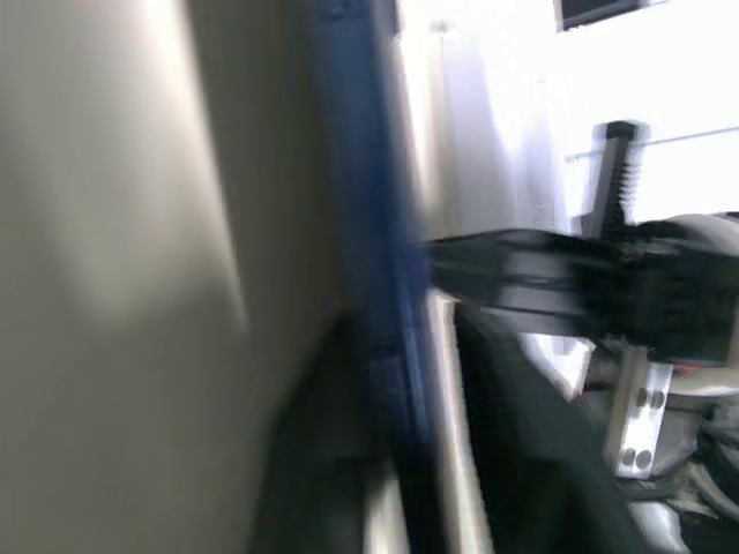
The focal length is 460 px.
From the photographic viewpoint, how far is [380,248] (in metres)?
0.077

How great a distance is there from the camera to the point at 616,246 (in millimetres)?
152

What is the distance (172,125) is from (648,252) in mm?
140

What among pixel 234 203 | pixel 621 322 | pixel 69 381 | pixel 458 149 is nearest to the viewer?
pixel 69 381

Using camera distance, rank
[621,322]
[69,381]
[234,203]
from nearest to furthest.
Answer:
[69,381] < [234,203] < [621,322]

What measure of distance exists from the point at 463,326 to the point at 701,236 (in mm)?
117

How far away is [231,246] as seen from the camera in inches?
3.29

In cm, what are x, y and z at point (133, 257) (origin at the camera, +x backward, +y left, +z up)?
(-6.9, 3.6, 0.3)

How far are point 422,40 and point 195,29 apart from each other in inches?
4.66

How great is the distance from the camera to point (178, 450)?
0.072 m

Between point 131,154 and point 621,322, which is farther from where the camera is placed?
point 621,322

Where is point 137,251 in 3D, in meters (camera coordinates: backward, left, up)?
(-0.069, 0.036, 0.004)

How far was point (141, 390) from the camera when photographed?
0.068 meters

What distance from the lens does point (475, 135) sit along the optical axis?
20.8cm

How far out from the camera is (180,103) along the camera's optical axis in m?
0.077

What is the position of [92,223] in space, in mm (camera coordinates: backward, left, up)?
(-65, 40, 8)

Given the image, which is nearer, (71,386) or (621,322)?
(71,386)

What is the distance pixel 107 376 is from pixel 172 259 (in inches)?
0.81

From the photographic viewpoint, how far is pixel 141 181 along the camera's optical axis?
71 mm

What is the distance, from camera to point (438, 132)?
0.581 ft

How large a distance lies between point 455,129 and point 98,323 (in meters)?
0.164

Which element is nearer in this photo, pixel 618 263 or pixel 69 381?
pixel 69 381
